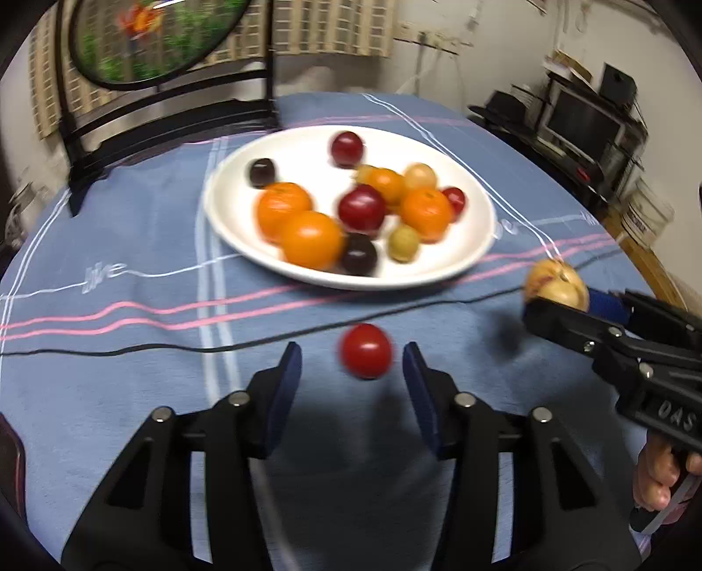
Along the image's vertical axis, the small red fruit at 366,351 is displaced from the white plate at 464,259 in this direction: down.
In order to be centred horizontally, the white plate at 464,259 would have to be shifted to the left.
